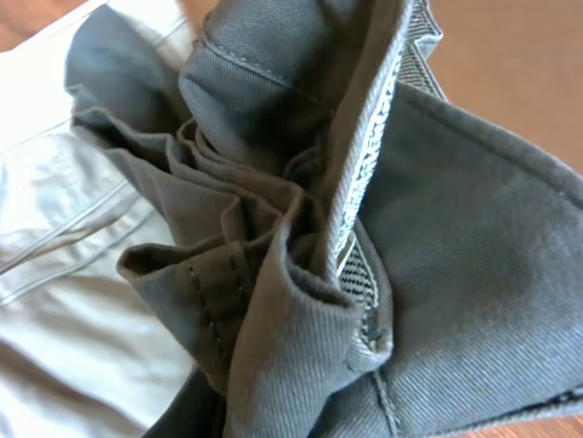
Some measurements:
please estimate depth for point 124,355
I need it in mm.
Around 242 millimetres.
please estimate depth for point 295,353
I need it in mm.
Around 62 millimetres.
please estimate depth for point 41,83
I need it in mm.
Around 261 millimetres.
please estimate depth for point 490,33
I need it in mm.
Around 338 millimetres.
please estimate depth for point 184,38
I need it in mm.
Around 294 millimetres.
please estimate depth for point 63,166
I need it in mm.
Around 254 millimetres.
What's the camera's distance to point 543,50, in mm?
Around 323 millimetres.
